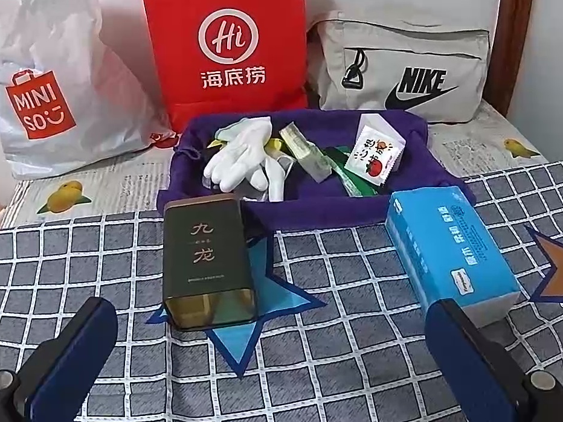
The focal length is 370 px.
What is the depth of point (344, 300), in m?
0.355
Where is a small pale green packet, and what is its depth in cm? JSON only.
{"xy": [305, 151], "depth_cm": 45.1}
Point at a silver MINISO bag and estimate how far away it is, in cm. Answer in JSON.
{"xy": [54, 66], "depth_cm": 39.3}
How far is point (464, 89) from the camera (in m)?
0.572
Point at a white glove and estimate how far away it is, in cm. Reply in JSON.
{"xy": [241, 156], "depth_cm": 43.0}
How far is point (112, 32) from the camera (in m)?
0.578
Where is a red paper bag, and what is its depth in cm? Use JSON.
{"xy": [226, 35], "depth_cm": 49.3}
